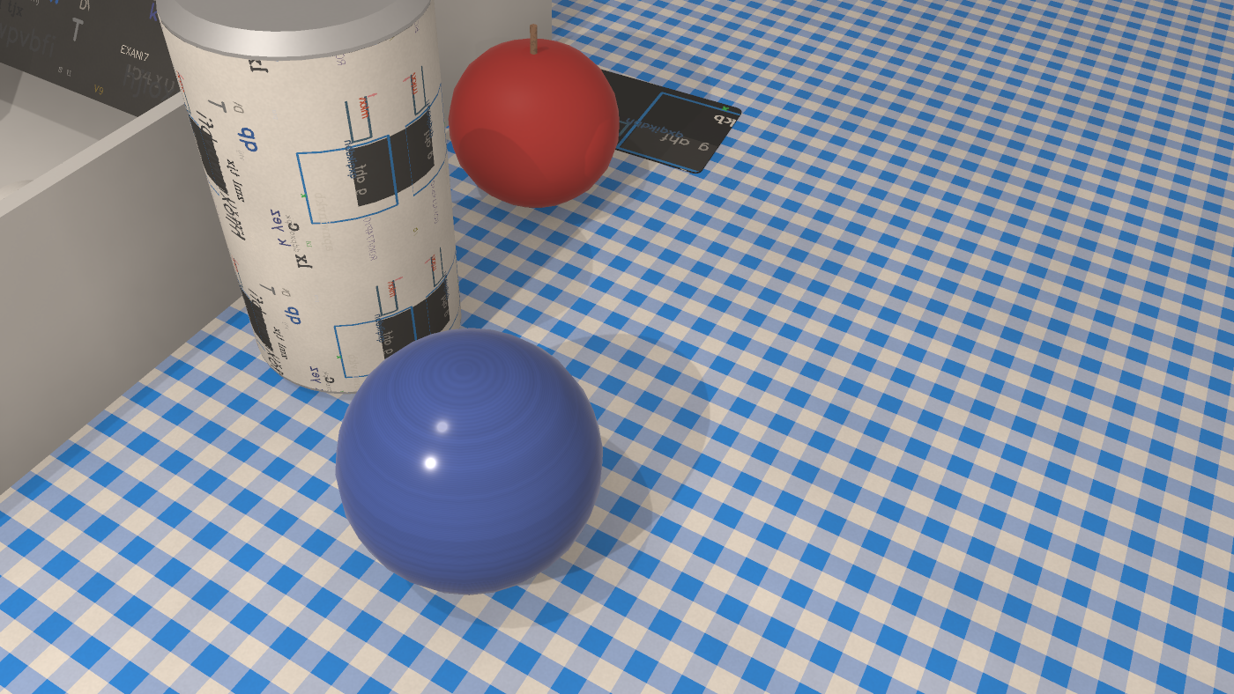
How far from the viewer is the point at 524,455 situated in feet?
0.729

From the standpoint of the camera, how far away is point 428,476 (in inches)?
8.60

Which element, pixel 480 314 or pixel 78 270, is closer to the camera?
pixel 78 270

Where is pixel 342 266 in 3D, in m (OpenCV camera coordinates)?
(-0.074, -0.022, 0.267)

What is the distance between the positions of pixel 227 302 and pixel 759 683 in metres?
0.211

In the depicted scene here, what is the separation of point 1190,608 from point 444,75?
31.7 centimetres

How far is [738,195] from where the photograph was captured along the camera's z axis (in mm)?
391

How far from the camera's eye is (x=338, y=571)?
26.5 cm

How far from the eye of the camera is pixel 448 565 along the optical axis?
22.6 centimetres

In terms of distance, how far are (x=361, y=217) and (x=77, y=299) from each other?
0.288 feet

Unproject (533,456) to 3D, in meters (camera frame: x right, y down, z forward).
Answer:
(-0.019, 0.025, 0.224)

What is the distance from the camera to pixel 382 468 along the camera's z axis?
0.222 metres

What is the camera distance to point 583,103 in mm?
342

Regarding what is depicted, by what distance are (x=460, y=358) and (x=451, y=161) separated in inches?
7.32

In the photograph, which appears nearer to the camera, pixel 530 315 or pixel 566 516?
pixel 566 516

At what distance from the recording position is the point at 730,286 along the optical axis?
353 millimetres

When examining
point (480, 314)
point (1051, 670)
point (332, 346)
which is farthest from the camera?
point (480, 314)

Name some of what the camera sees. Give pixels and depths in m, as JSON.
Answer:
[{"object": "ball", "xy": [469, 461], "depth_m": 0.219}]
